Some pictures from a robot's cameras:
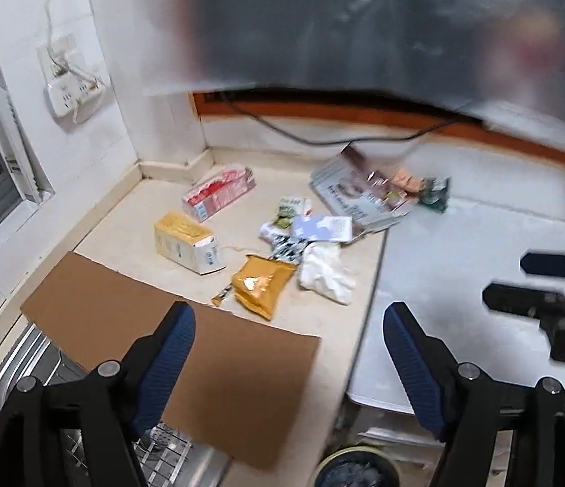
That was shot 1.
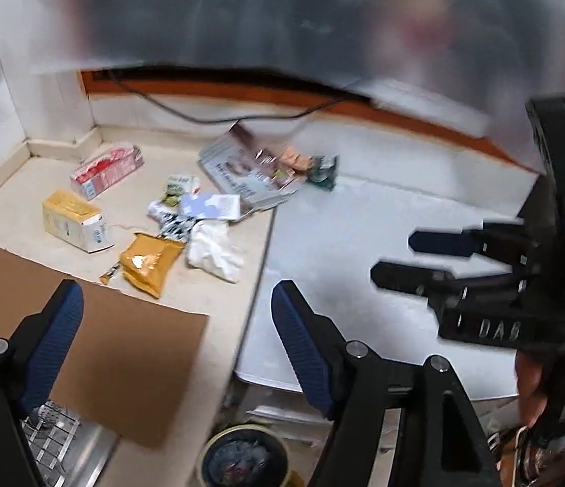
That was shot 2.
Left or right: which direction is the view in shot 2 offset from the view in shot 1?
right
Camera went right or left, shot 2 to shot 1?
left
